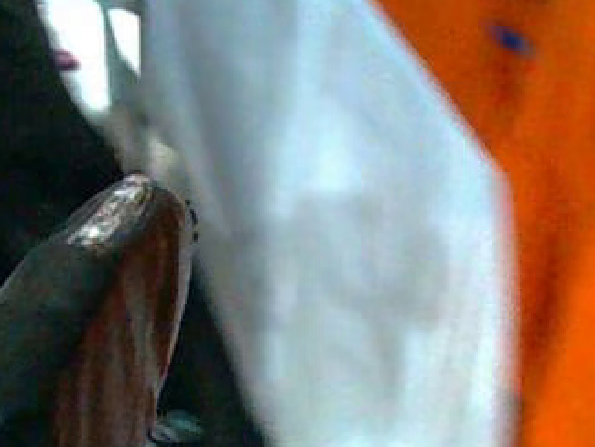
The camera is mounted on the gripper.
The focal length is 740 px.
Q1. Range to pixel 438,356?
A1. 43.4 centimeters

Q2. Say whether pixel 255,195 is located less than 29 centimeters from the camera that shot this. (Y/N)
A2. N

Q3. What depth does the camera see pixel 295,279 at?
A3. 49.7 centimeters

